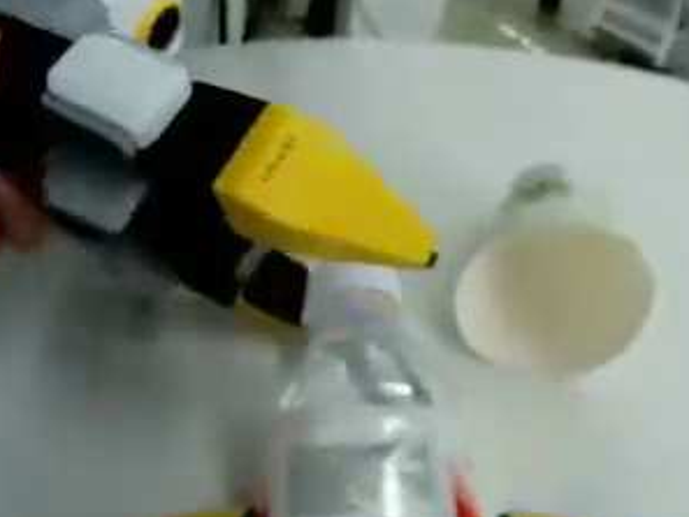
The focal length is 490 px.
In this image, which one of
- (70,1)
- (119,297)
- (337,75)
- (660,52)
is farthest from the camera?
(660,52)

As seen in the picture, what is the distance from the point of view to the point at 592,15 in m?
2.355

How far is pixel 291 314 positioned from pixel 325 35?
1.860 ft

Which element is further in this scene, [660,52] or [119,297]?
[660,52]

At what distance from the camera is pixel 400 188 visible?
0.873 ft

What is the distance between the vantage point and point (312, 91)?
34.7 cm

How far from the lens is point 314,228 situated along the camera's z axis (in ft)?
0.326

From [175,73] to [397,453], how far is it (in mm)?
95

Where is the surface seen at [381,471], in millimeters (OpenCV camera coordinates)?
(7, 44, 95)

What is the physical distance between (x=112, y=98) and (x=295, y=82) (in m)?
0.285

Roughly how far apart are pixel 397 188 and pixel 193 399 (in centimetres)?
15.8

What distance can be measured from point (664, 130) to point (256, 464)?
47.2cm

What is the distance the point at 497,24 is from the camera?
315.7 cm

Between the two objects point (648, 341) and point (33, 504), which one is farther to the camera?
point (648, 341)

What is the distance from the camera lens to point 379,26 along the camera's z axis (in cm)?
173.2

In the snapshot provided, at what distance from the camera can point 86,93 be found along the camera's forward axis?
91 millimetres

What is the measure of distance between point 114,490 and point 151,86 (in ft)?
0.402

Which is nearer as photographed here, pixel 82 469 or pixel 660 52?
pixel 82 469

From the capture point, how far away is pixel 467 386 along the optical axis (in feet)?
0.584

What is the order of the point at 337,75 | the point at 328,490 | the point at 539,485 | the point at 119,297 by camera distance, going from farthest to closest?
the point at 337,75
the point at 119,297
the point at 539,485
the point at 328,490

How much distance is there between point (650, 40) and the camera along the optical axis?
2118mm

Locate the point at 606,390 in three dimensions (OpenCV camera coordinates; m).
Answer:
(0.109, 0.054, 0.180)

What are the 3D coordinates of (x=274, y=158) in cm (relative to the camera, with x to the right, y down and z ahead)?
(-1.4, -2.0, 9.8)
